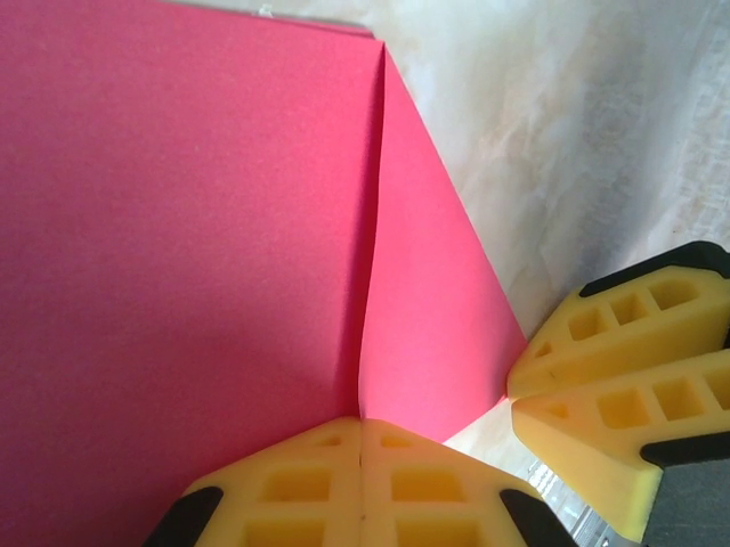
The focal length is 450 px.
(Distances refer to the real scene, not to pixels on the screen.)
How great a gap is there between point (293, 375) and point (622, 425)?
7.9 centimetres

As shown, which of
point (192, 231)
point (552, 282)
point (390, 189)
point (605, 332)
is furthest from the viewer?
point (552, 282)

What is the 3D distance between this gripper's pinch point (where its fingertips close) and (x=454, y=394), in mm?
36

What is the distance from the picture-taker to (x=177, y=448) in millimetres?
67

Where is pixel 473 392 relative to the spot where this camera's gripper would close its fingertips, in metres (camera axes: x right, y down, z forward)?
(0.032, -0.002, 0.033)

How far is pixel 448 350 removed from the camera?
0.360 ft

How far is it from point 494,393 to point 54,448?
0.376 ft

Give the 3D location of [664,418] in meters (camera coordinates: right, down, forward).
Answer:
(0.064, 0.030, 0.093)

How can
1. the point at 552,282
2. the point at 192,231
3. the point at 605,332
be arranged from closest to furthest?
the point at 192,231, the point at 605,332, the point at 552,282

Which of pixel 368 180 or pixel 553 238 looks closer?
pixel 368 180

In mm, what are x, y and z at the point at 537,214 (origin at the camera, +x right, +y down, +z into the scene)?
(48, -17, 120)

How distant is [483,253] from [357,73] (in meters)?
0.06

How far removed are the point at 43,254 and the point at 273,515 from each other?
0.136 feet

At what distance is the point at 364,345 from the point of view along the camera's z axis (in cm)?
8.8

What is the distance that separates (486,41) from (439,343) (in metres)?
0.06

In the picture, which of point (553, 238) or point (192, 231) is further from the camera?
point (553, 238)

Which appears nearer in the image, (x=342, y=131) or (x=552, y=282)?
(x=342, y=131)

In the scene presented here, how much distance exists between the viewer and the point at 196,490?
63 mm

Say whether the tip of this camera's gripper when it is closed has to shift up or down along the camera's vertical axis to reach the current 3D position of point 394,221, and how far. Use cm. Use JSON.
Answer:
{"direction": "up", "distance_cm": 4.4}

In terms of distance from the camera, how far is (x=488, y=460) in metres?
0.15

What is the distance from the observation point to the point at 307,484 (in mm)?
71

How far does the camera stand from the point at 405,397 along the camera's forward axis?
0.10 m

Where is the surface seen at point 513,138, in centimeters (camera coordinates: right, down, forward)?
(3.5, -3.1, 10.1)

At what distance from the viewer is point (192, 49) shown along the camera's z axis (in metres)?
0.05

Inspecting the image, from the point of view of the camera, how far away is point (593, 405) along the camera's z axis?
0.345 ft

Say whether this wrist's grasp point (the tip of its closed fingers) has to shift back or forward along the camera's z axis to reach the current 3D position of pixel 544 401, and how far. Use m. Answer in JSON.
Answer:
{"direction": "forward", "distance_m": 0.025}
